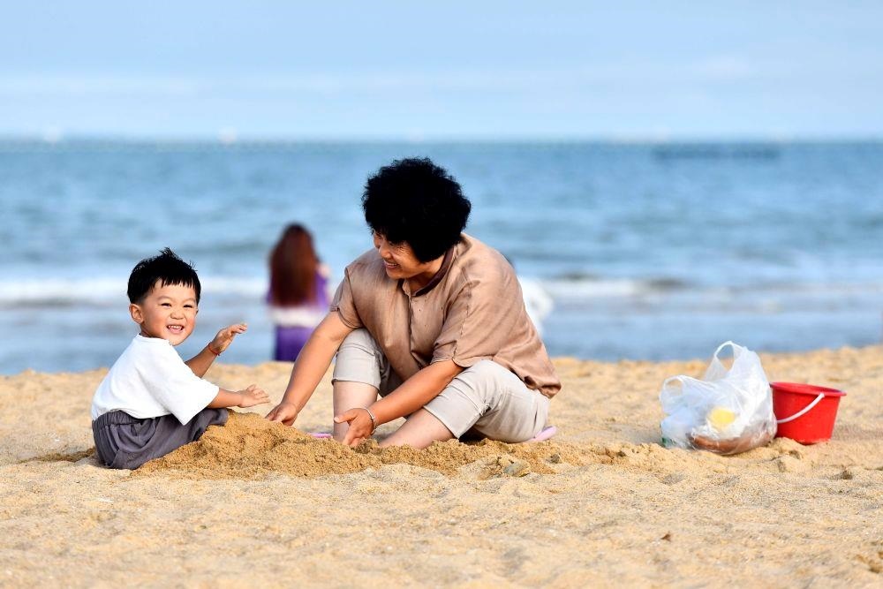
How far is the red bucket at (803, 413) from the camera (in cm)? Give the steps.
Edges: (772, 394), (844, 394)
Physical size ≈ 34.0 cm
Size in the image = 844 − 772 = 72 px
Focal length ≈ 2030 px
Distance = focal length × physical size / size in the image = 2030 × 34.0 / 72 = 958.6 cm
